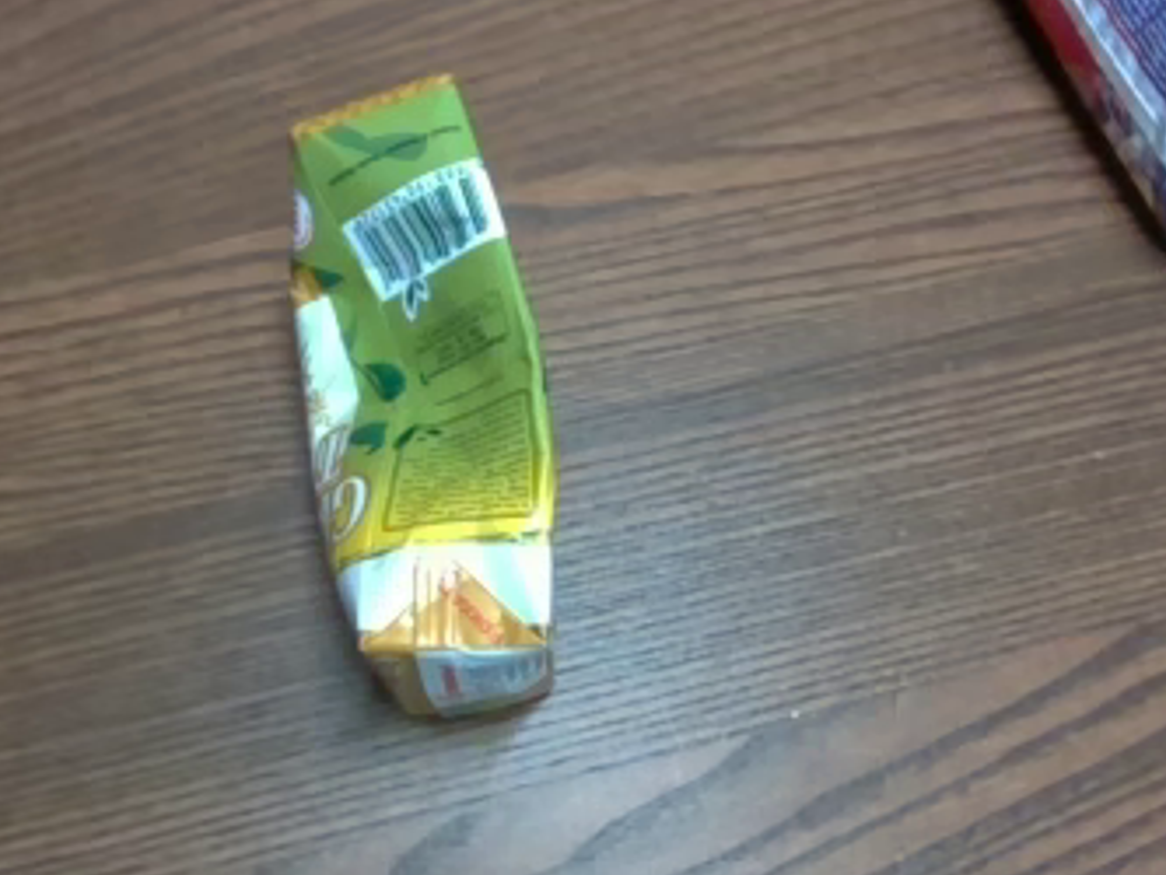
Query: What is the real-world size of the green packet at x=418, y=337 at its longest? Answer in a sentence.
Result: I'd guess 0.136m.
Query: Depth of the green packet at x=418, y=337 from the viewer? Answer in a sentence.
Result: Its depth is about 0.240m.
